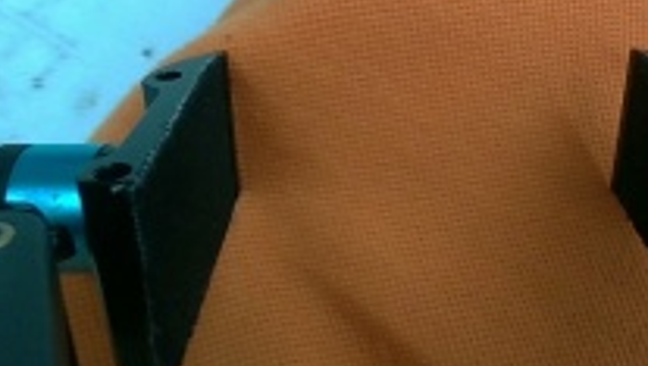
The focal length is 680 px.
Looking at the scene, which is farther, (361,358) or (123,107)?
(123,107)

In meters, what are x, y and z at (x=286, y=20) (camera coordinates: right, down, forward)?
(-0.006, -0.026, 0.108)

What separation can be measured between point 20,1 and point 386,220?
0.092 meters

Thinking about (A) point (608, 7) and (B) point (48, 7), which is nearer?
(A) point (608, 7)

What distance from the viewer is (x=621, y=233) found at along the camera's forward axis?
10.3cm

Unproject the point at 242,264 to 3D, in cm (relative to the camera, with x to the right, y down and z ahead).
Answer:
(-1.2, 1.2, 10.8)

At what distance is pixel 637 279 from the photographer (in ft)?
0.330

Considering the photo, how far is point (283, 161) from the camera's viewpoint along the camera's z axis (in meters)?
0.111

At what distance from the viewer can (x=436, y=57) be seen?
0.352 ft

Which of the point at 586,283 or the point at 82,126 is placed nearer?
the point at 586,283

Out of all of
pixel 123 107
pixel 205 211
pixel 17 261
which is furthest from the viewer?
pixel 123 107

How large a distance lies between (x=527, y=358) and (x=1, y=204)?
73 mm

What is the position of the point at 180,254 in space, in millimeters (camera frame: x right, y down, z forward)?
(-17, 9, 84)

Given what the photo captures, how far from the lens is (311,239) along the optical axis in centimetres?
10.8

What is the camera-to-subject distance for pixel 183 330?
0.276 feet

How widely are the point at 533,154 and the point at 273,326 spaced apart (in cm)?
4.9

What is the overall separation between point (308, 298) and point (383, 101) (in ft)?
0.107

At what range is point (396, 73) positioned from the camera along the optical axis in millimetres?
107

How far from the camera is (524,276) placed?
102 mm

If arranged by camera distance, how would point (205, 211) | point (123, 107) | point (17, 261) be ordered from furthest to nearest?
point (123, 107)
point (205, 211)
point (17, 261)

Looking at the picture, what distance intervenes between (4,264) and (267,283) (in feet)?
0.146

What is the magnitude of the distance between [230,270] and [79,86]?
0.180 feet

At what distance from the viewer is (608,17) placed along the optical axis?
0.362 ft
